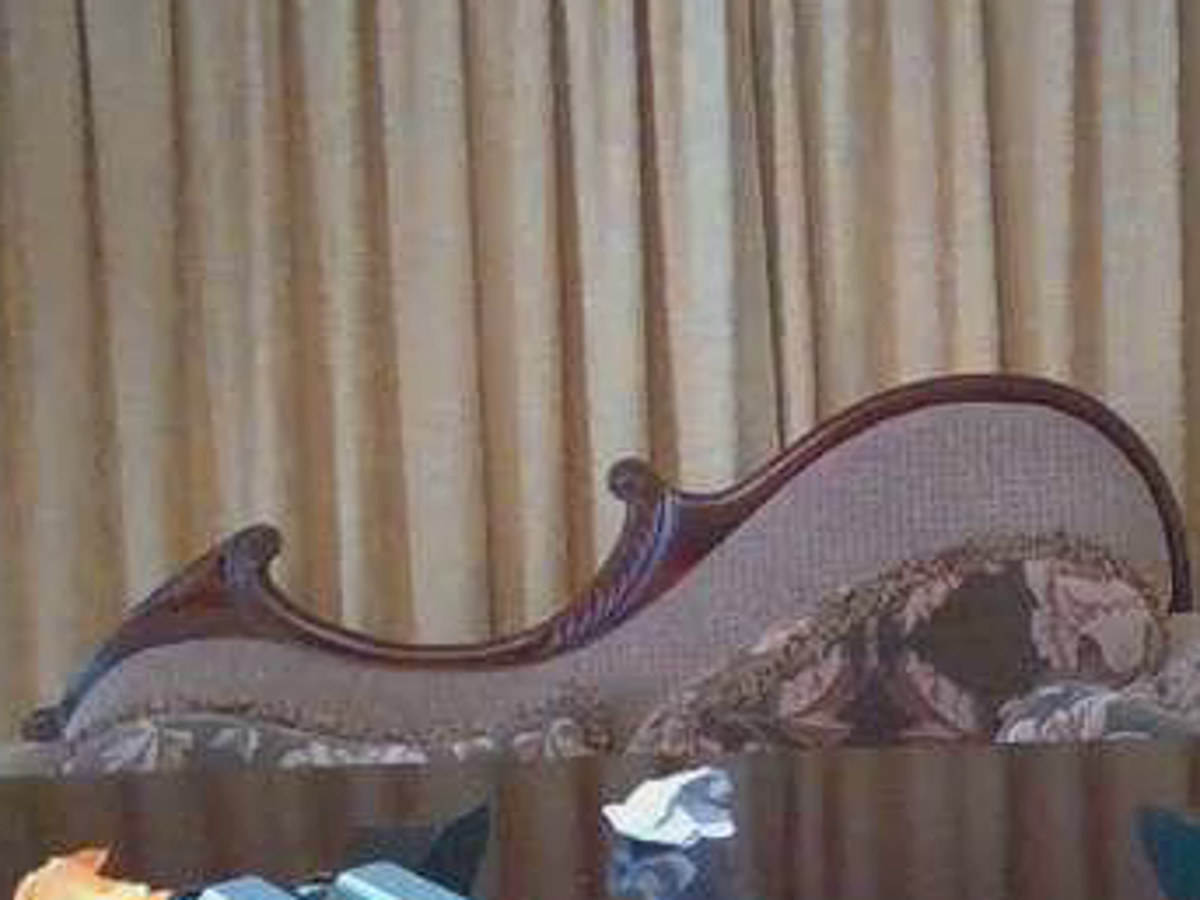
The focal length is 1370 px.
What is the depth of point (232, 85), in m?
2.481
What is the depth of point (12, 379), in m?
2.508
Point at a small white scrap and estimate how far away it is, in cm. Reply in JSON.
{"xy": [676, 810], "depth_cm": 64.8}
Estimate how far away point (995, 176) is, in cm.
252.9
